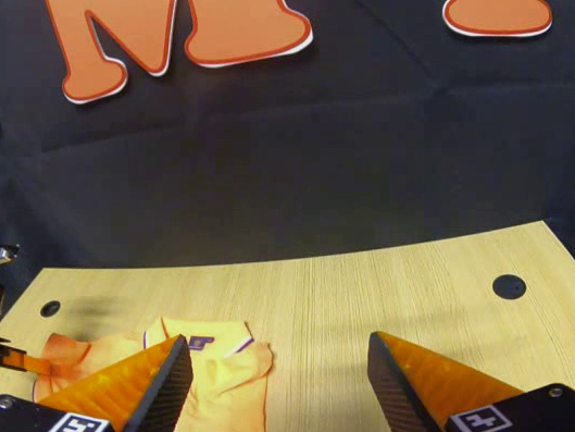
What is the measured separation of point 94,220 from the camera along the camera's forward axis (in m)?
0.590

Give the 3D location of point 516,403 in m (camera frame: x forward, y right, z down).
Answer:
(0.071, 0.068, 0.063)

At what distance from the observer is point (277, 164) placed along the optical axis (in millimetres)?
468

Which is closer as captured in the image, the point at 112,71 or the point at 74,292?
the point at 112,71

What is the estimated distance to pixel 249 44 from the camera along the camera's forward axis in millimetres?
346

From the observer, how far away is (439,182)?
0.465 metres

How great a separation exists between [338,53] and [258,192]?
0.250 m

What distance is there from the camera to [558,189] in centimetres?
44.6

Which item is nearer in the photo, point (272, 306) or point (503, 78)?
point (503, 78)

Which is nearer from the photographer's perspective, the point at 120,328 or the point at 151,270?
the point at 120,328

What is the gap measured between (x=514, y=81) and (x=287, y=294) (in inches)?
18.84

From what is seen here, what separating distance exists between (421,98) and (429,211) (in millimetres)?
209

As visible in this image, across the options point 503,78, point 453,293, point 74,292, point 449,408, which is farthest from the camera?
point 74,292

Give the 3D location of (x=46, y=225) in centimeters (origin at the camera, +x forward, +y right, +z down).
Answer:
(62.1, -51.7, 3.4)

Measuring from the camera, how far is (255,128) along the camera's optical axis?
43.1 centimetres

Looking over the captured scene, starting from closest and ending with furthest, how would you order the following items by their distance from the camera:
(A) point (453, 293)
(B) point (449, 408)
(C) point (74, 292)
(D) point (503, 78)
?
1. (B) point (449, 408)
2. (D) point (503, 78)
3. (A) point (453, 293)
4. (C) point (74, 292)

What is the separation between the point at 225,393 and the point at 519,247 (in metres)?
0.519

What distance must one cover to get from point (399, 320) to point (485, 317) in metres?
0.125

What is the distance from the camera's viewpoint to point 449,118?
0.390 meters

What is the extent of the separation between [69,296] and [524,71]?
0.890m

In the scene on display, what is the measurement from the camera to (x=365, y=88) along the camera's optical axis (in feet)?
1.237

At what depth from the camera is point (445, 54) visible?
33.1 centimetres

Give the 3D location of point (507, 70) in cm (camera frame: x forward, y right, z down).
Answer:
(32.9, 27.3, -19.4)
